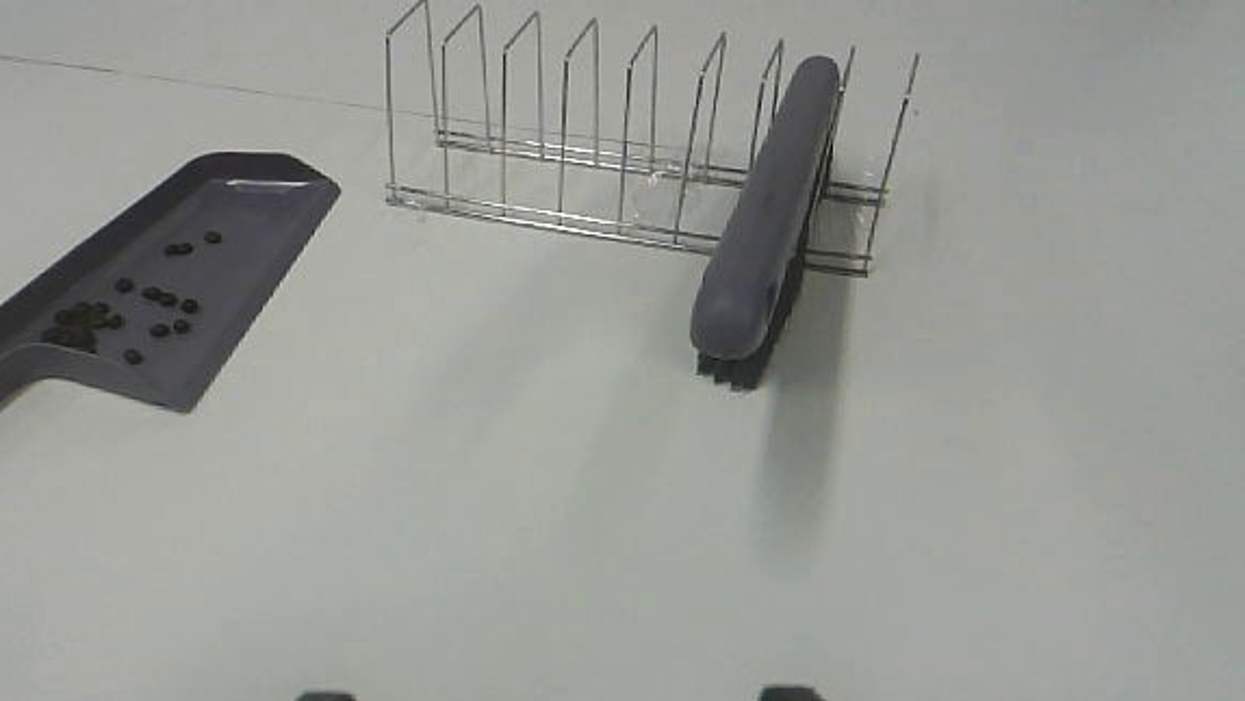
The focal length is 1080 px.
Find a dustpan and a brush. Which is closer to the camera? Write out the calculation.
Dustpan: pixel (98, 302), depth ≈ 59.0 cm
Brush: pixel (764, 207), depth ≈ 45.5 cm
Depths: 45.5 < 59.0
Closer: brush
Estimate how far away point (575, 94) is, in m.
0.777
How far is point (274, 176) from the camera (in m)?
0.687
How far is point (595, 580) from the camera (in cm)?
46.8
